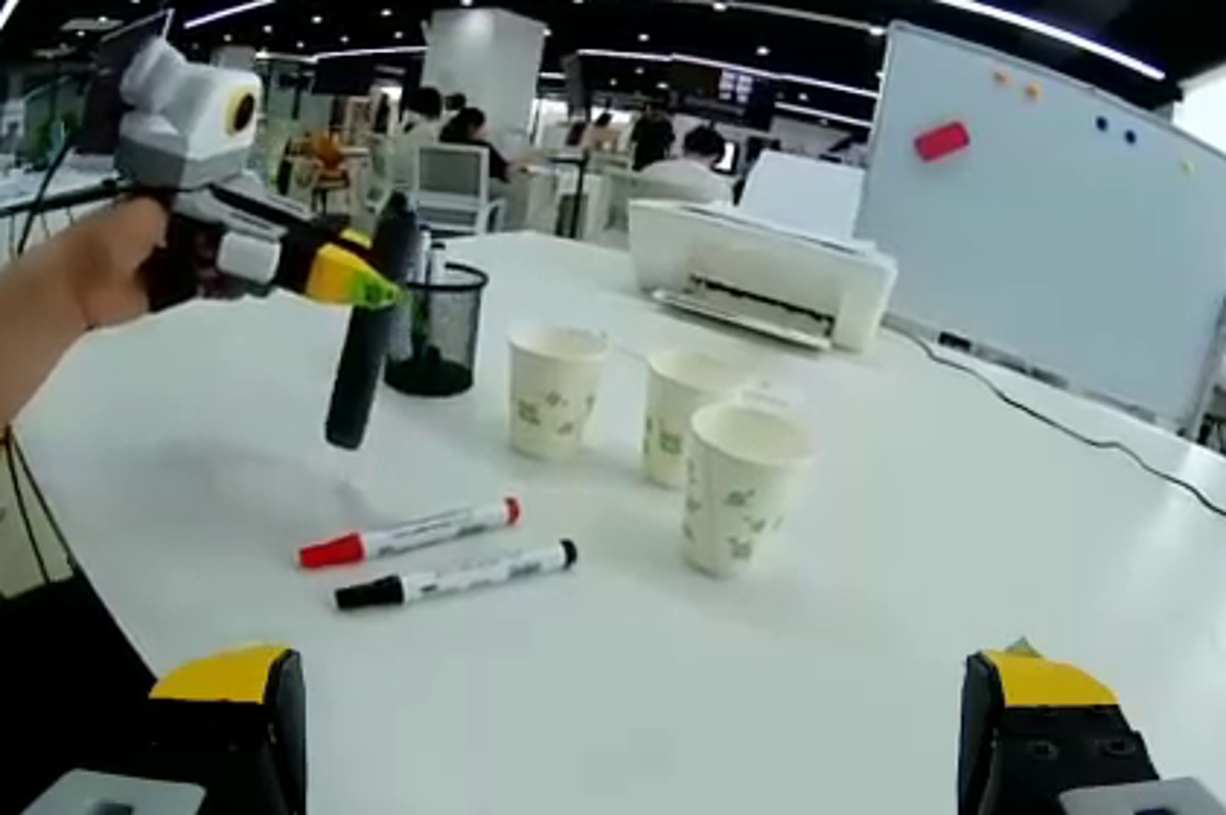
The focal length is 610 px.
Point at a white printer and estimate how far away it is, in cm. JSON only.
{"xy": [709, 260], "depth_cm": 95.1}
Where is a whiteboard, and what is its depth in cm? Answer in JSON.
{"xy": [1073, 240], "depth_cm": 96.7}
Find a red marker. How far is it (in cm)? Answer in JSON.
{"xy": [342, 551], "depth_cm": 28.4}
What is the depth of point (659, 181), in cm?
265.2
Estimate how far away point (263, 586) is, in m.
0.256
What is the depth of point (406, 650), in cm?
24.7
